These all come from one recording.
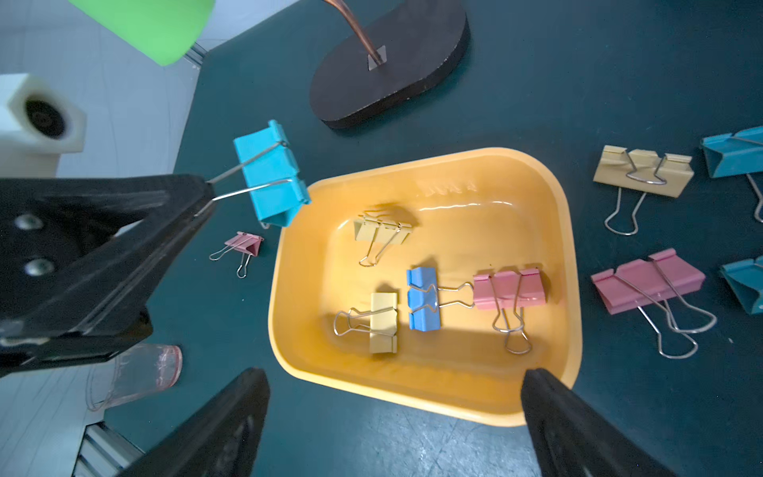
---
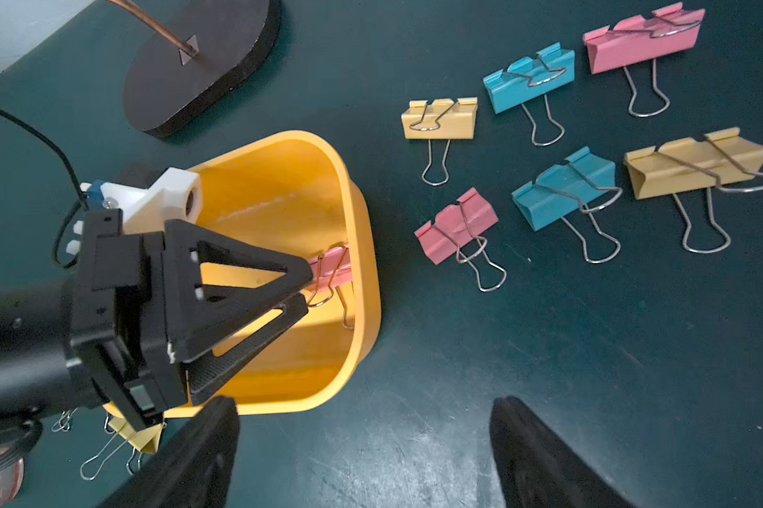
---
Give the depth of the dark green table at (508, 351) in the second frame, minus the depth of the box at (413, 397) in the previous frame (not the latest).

2.7 cm

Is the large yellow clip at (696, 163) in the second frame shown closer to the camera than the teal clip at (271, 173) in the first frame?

no

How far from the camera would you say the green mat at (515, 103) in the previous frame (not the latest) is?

about 26.8 cm

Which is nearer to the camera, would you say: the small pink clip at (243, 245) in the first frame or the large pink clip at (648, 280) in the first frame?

the large pink clip

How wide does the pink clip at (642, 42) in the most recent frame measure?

about 3.0 cm

